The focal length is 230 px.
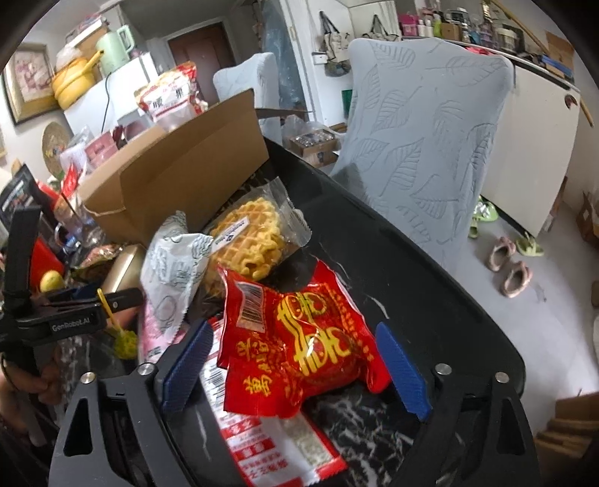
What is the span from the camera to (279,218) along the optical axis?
17.7 centimetres

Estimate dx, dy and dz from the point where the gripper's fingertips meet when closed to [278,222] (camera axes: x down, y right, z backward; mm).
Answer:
(-62, -13, -45)

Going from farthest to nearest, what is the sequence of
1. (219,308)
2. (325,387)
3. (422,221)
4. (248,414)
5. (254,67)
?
(254,67) > (422,221) > (219,308) > (325,387) > (248,414)

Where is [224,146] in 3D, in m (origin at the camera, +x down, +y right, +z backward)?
(-0.134, -0.087, -0.251)

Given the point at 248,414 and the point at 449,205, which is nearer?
the point at 248,414

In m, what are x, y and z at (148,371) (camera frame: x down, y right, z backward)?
(0.042, -0.053, -0.063)

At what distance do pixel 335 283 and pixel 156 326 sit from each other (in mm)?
152

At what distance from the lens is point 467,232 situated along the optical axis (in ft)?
1.292

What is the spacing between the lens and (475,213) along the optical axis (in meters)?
1.010

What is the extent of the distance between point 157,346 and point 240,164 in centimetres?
24.2

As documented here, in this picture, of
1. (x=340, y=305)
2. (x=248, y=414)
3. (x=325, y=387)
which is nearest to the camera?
(x=248, y=414)

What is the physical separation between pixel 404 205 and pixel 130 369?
554mm

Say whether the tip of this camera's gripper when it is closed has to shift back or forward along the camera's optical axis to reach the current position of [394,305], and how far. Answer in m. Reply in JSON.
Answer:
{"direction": "forward", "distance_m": 0.021}

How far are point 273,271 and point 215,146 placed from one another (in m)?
0.167

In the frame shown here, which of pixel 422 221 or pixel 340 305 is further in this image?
pixel 422 221

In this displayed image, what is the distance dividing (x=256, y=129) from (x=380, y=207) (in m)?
0.358

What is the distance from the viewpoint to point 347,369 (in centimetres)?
10.4

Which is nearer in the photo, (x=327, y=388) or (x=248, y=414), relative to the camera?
(x=248, y=414)

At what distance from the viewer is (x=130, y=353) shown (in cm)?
15.0

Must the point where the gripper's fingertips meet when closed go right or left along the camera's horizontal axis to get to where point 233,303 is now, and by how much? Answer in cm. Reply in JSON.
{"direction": "left", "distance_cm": 3.4}

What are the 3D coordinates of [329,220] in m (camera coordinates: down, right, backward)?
(-0.034, 0.034, -0.221)

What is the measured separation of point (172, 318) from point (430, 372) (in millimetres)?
164

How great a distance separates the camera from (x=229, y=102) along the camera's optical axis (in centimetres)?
22.4

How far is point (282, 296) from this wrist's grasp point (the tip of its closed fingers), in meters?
0.022

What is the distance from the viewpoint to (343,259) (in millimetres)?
186

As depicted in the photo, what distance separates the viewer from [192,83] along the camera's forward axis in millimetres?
388

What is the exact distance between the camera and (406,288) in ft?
0.513
